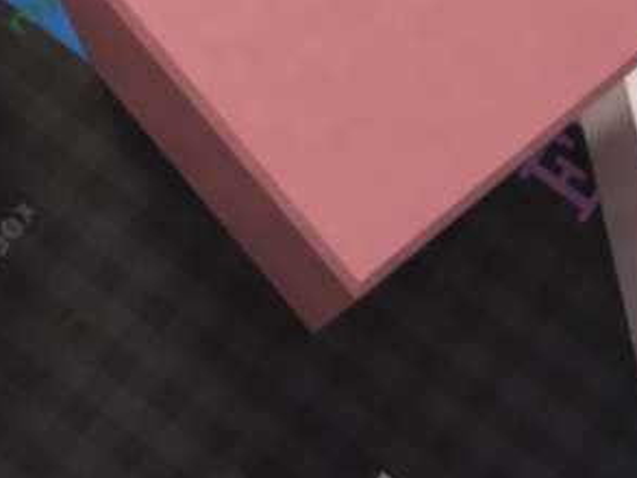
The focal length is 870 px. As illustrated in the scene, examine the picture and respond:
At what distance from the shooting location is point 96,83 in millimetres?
158

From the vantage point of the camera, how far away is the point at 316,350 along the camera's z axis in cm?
15.3

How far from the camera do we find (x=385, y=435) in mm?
152

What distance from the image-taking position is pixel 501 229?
0.525ft

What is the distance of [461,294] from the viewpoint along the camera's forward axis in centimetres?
15.7
